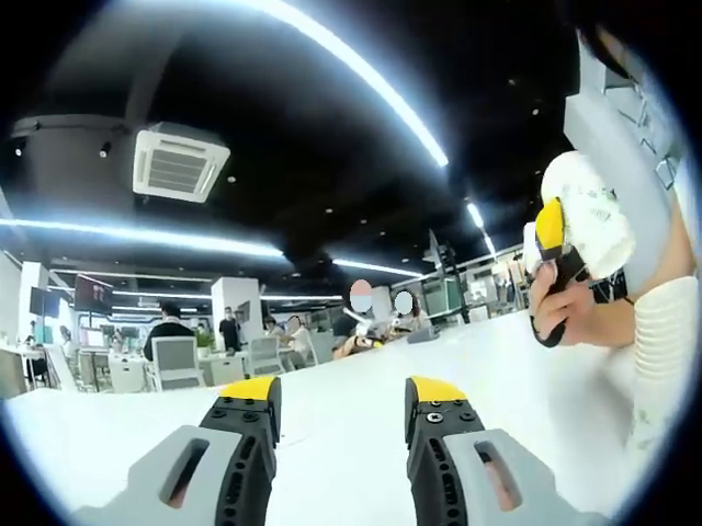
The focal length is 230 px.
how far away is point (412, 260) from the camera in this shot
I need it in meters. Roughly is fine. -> Somewhere near 5.78 m.
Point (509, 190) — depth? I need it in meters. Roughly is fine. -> Maybe 3.31 m.
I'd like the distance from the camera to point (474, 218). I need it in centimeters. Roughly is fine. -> 427 cm from the camera.
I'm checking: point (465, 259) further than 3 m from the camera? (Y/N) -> Y
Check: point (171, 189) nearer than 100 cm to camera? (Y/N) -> N
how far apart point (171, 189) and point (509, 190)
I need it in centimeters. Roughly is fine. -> My estimate is 514 cm.
